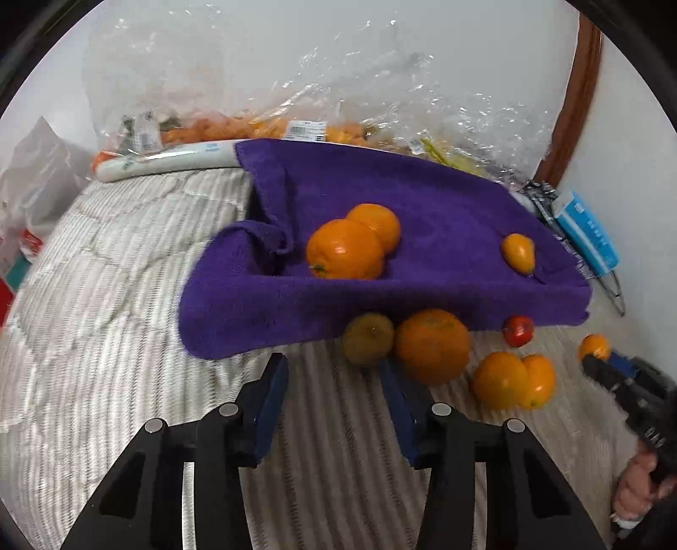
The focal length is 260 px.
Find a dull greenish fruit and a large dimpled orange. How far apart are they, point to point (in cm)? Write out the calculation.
Dull greenish fruit: pixel (368, 339), depth: about 12.0 cm
Large dimpled orange: pixel (432, 345), depth: about 11.6 cm
Difference across the image: about 3.1 cm
Depth difference = 12.0 - 11.6 = 0.4 cm
Total distance = sqrt(difference across the image^2 + depth difference^2) = sqrt(3.1^2 + 0.4^2) = 3.1 cm
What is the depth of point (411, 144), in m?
0.308
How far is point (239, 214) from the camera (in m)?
0.204
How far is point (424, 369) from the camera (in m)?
0.116
